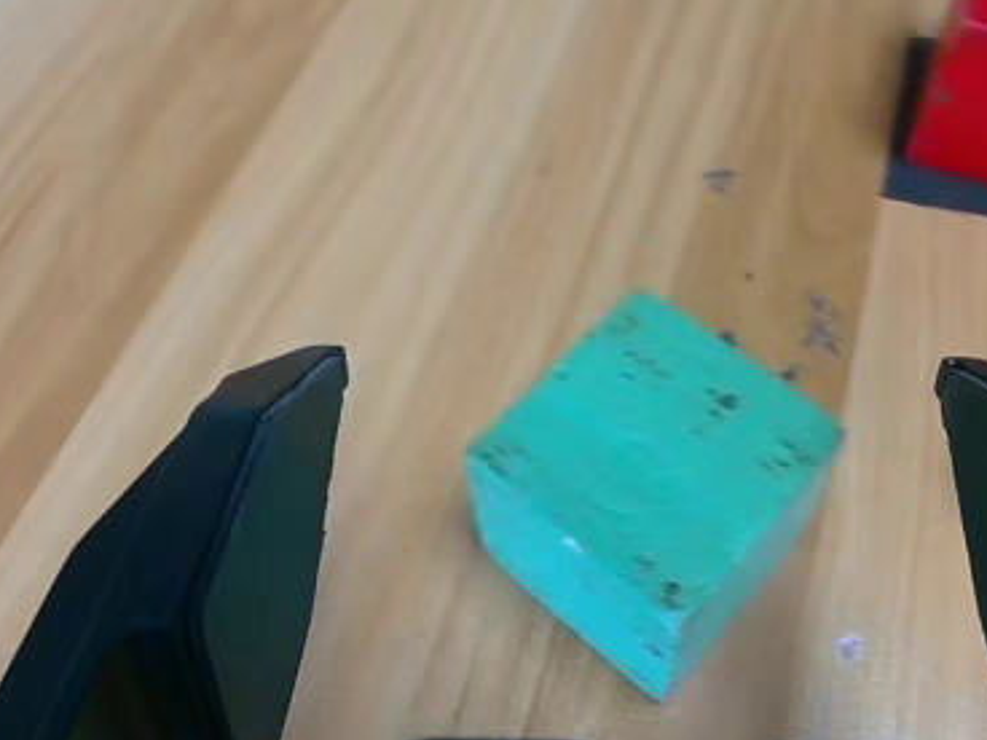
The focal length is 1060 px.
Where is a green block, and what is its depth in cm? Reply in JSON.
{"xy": [647, 483], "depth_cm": 15.0}
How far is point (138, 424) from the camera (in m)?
0.202
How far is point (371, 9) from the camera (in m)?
0.270
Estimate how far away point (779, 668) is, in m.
0.175
